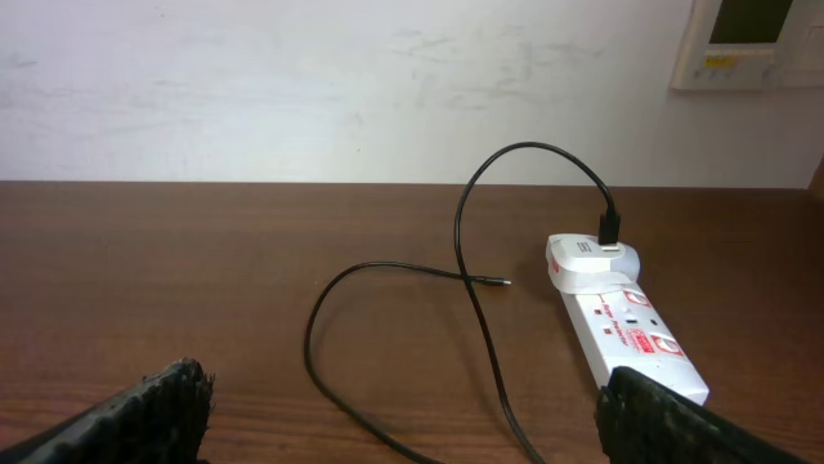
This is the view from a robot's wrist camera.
Q1. How far ahead along the tool axis is the charger at column 460, row 245 from the TCP, in mm? Digits only.
A1. 324

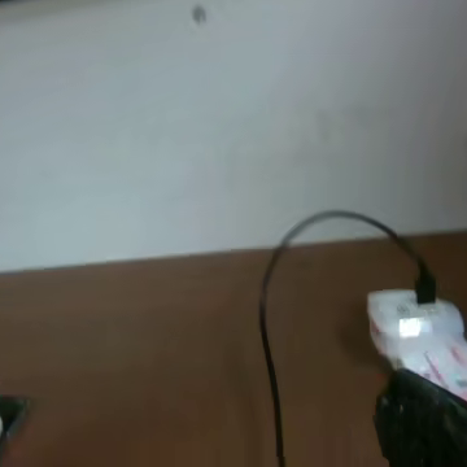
Q2. How far ahead along the tool axis is the strip at column 450, row 358 from the TCP, in mm? Digits only.
A2. 203

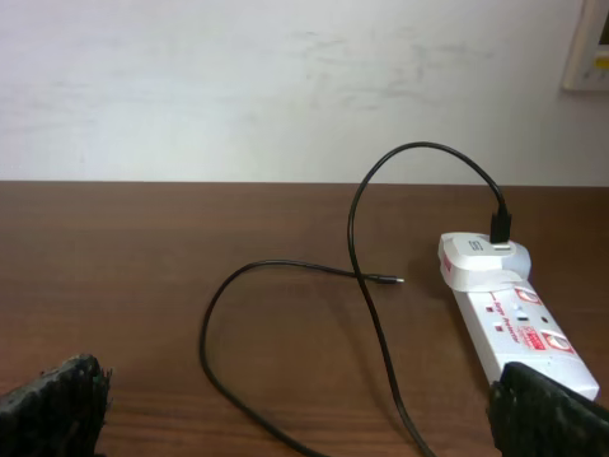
Q3. How far ahead along the tool axis is the socket at column 519, row 320 from the TCP, in mm? Digits only.
A3. 194

